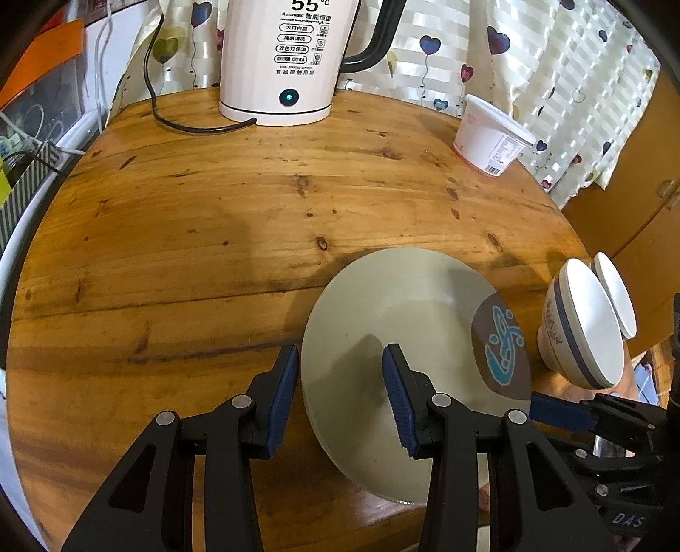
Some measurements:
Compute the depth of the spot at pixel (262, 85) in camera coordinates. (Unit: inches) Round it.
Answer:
It's 8 inches away.
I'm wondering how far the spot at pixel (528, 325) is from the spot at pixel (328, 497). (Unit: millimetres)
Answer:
My estimate is 199 millimetres.
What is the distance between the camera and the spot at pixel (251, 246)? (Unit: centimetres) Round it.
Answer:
About 16 centimetres from the camera.
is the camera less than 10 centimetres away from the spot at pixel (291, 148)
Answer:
no
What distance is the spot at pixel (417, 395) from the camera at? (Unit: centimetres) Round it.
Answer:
The depth is 8 centimetres.
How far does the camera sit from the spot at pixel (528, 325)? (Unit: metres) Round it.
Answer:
0.18 metres from the camera.
